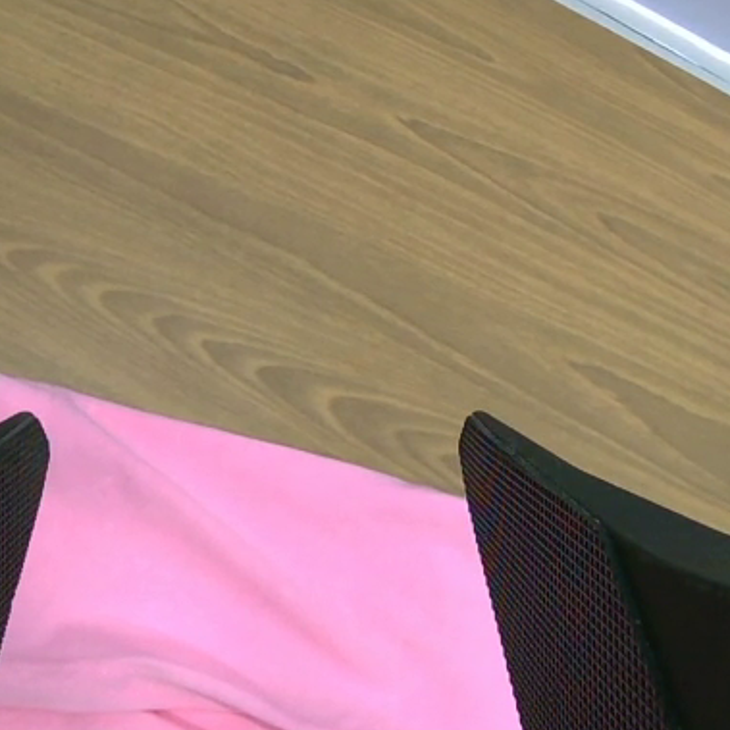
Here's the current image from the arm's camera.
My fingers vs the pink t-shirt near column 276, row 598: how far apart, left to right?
Best guess: 0.5 cm right.
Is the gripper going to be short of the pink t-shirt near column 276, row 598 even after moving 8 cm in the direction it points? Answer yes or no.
No
